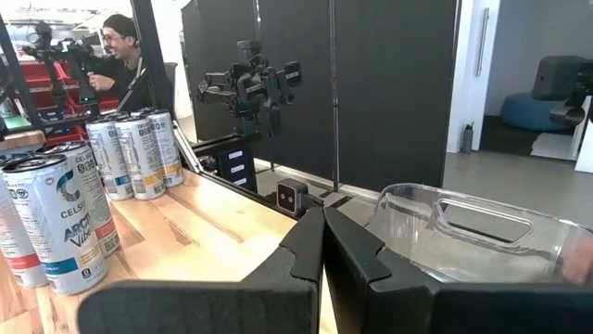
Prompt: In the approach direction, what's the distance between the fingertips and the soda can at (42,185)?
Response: 0.183 m

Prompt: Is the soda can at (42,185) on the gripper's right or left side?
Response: Left

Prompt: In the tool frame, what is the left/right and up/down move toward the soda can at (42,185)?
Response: Left by 0.273 m / down by 0.063 m

